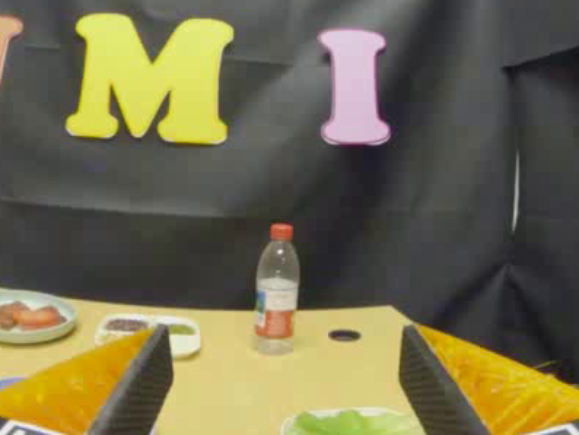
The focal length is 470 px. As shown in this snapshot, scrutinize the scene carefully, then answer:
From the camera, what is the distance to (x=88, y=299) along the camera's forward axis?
982 millimetres

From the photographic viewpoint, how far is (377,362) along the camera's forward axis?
2.192 ft

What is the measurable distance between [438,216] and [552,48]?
53.3cm

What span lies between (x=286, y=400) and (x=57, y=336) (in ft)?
1.203

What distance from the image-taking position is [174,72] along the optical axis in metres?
0.969

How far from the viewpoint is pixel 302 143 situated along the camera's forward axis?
1.039 metres

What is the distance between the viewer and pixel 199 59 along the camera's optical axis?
0.975 meters

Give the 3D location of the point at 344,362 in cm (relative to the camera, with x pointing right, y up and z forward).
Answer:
(7.9, -25.3, 67.1)

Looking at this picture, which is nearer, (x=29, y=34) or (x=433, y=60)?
(x=29, y=34)

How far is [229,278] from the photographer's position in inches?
41.17

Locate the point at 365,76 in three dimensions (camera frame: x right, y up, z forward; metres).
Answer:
(0.176, 0.370, 1.033)

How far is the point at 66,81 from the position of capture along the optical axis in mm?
919

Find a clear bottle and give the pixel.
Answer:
[277, 292]

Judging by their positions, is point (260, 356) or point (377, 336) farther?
point (377, 336)

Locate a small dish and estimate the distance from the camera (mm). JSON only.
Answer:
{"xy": [185, 340], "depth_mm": 698}

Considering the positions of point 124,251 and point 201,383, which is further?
point 124,251

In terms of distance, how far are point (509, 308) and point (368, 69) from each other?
77.4cm

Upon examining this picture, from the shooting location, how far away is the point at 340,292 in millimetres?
1114

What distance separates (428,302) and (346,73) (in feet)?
2.211
